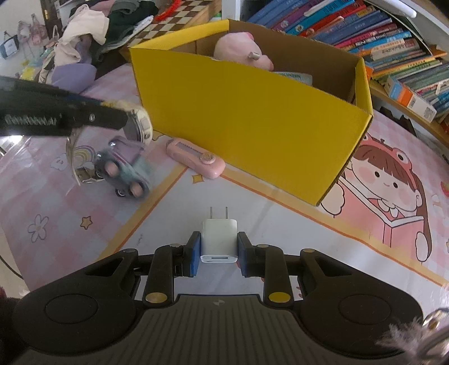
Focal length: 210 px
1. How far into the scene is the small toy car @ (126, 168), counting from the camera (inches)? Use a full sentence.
The camera is separated from the small toy car @ (126, 168) by 6.7in.
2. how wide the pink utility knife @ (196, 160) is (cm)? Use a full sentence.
The physical width of the pink utility knife @ (196, 160) comes out to 2.6cm.
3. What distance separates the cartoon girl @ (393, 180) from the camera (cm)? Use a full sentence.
The cartoon girl @ (393, 180) lies at roughly 22.6cm from the camera.
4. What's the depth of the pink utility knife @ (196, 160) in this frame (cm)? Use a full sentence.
The distance from the camera to the pink utility knife @ (196, 160) is 21.7cm.
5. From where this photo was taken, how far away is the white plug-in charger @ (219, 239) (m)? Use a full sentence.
The depth of the white plug-in charger @ (219, 239) is 0.135m.
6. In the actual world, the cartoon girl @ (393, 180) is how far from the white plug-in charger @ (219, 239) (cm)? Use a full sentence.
Taking depth into account, the cartoon girl @ (393, 180) and the white plug-in charger @ (219, 239) are 27.4cm apart.
